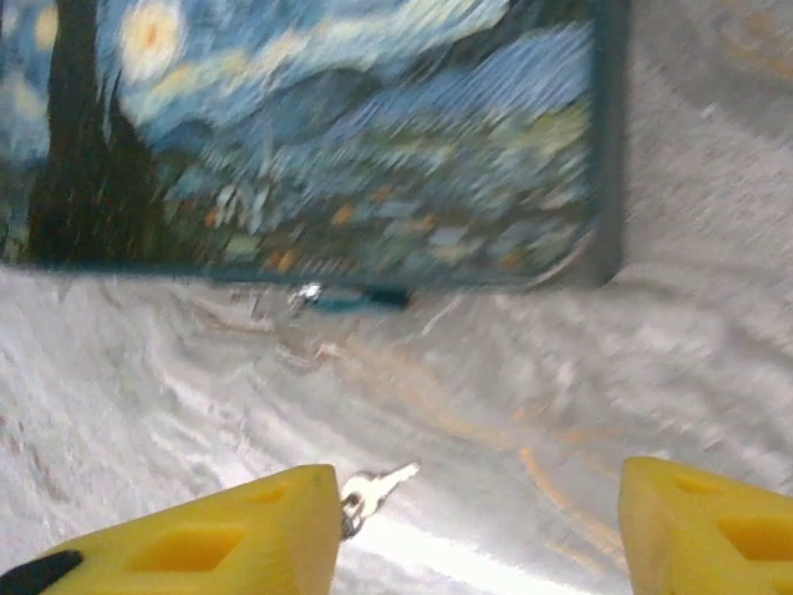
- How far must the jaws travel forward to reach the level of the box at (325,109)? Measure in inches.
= 2.3
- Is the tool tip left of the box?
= No
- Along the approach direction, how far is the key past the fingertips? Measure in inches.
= 3.1
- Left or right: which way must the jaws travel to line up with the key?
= left
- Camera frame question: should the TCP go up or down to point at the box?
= up
